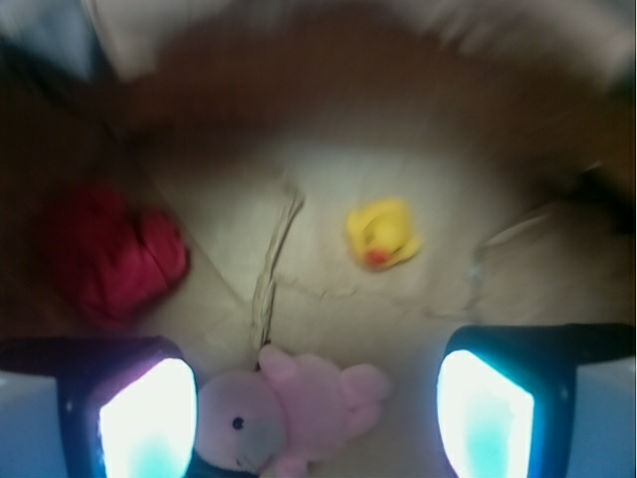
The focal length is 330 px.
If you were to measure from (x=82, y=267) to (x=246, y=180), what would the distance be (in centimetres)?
8.2

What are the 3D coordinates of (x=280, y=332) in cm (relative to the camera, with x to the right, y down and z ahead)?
(-1.1, 4.3, 16.1)

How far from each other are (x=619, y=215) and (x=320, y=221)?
14.5 cm

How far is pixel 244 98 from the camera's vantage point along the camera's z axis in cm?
14.6

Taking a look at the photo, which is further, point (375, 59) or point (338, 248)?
point (338, 248)

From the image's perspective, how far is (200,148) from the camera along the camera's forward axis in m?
0.165

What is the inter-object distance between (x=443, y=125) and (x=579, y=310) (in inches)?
4.53

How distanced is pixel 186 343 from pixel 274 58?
134 mm

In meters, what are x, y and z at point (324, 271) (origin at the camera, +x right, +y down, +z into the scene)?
(0.011, 0.014, 0.164)

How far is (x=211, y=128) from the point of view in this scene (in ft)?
0.534

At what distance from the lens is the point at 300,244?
0.541 ft

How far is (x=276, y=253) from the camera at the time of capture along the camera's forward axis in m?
0.163

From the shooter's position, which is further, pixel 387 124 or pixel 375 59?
pixel 387 124

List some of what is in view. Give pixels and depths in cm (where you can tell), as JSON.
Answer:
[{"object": "yellow duck", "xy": [382, 234], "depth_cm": 14.6}, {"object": "pink plush bunny", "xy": [290, 408]}]

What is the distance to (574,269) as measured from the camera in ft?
0.511

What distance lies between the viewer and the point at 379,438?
15.5 centimetres

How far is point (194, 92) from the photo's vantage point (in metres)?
0.138
